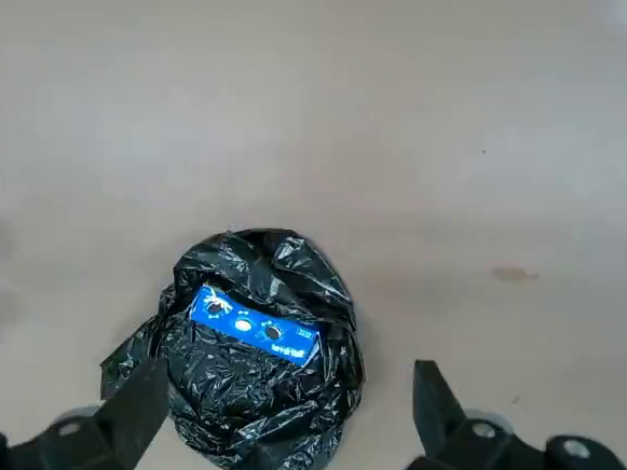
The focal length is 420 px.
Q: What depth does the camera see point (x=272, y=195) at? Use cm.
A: Around 61.8 centimetres.
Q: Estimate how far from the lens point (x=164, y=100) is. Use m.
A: Around 0.598 metres.
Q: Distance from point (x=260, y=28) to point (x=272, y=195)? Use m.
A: Around 0.237 metres.
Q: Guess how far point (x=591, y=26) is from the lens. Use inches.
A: Around 23.3 inches.
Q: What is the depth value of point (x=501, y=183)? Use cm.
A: Around 62.1 centimetres.
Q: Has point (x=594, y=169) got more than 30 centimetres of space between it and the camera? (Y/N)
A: Y.
